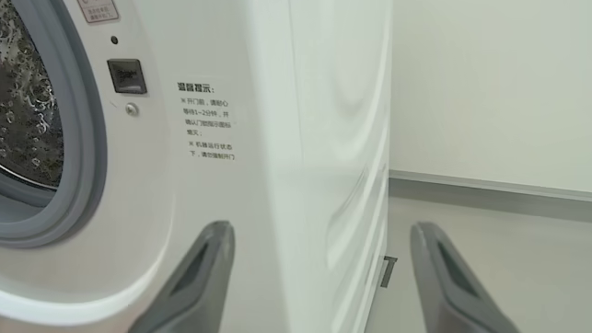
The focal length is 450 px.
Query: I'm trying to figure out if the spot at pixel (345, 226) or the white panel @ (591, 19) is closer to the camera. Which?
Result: The spot at pixel (345, 226) is the nearer one.
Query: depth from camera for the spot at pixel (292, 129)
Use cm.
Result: The spot at pixel (292, 129) sits about 29.3 cm away.
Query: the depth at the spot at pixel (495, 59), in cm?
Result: Its depth is about 78.8 cm.
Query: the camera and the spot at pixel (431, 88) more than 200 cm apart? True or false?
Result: false
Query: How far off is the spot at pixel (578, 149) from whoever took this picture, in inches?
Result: 31.7 in or so.
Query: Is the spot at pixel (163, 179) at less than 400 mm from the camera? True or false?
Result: true
